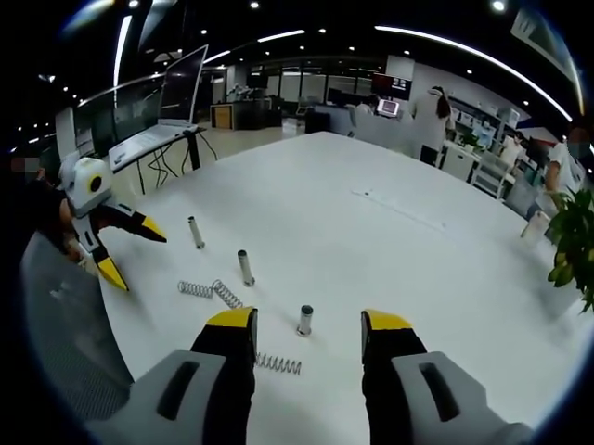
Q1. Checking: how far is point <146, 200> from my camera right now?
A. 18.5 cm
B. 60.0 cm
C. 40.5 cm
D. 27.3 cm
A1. C. 40.5 cm

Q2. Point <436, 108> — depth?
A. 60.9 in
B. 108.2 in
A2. A. 60.9 in

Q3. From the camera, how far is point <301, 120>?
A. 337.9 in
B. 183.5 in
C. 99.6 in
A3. B. 183.5 in

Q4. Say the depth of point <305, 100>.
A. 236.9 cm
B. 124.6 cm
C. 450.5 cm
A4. C. 450.5 cm

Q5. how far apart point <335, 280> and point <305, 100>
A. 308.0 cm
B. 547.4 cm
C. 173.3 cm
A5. B. 547.4 cm

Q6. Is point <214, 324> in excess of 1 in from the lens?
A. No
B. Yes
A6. B. Yes

